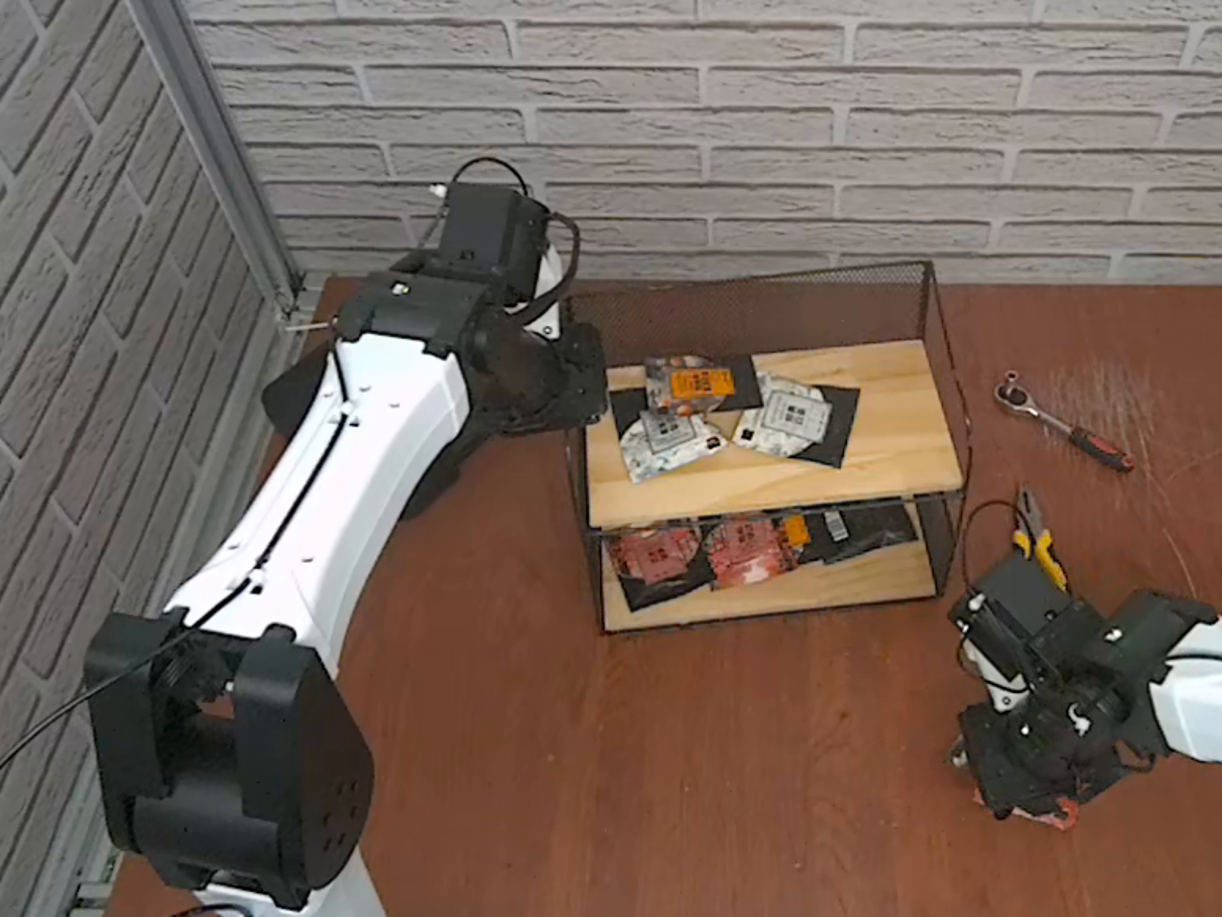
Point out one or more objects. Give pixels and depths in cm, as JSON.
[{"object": "black tea bag lower shelf", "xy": [835, 531], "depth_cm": 100.9}, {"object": "red tea bag lower shelf", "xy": [644, 553], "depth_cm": 99.4}, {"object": "red handled ratchet wrench", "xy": [1013, 389], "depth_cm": 112.0}]
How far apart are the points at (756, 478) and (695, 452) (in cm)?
5.2
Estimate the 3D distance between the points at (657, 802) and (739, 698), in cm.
10.6
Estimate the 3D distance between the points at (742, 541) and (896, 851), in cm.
28.2
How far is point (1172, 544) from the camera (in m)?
1.034
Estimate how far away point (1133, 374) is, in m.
1.156
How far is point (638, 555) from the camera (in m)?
0.995
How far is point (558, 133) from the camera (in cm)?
112.1
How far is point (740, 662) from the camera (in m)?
0.953
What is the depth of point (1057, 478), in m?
1.079
